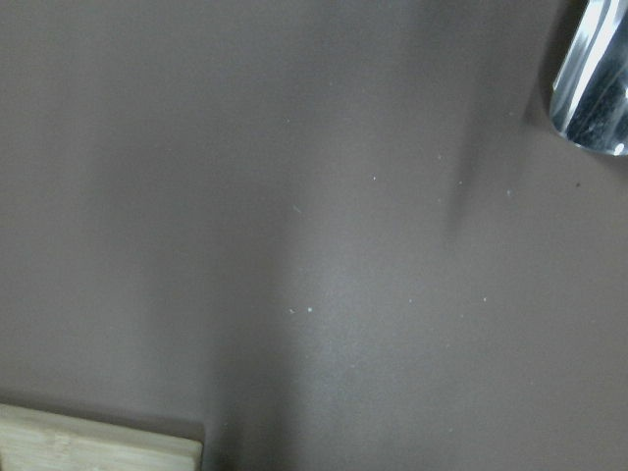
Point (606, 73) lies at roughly 9 inches from the camera.
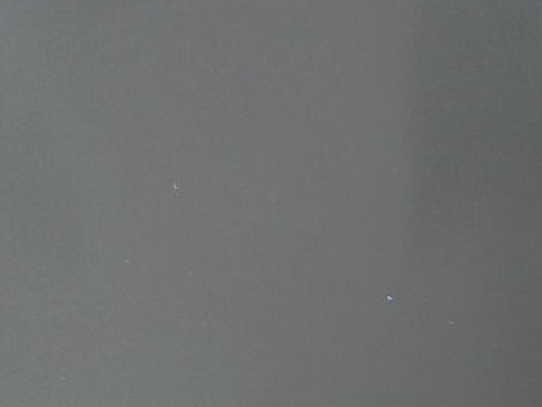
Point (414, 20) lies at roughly 12 inches from the camera.
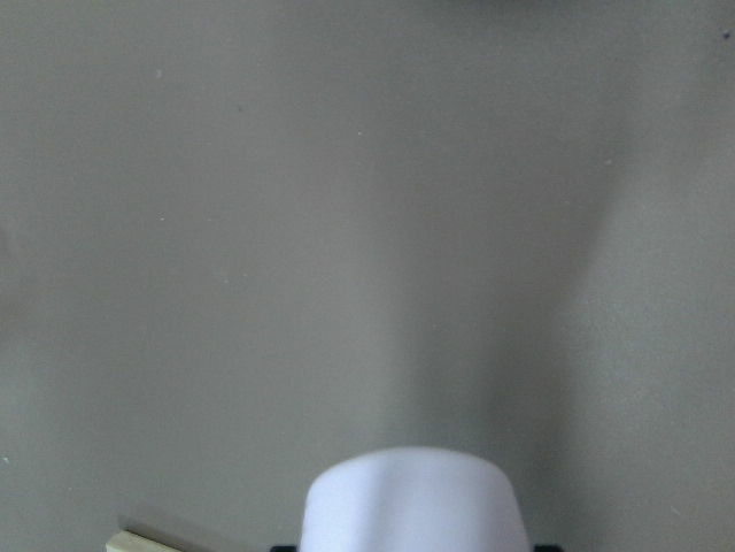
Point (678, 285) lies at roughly 9 inches from the camera.
